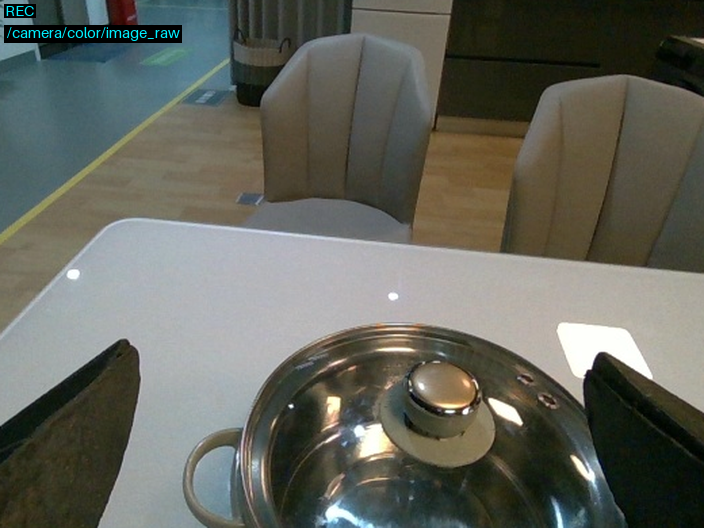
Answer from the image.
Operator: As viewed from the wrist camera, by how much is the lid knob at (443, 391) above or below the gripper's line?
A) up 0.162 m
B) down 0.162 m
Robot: B
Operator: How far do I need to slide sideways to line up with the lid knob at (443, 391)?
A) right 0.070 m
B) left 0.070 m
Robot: A
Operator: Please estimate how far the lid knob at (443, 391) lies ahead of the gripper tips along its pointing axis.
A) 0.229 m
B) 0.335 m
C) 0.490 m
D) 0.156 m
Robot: D
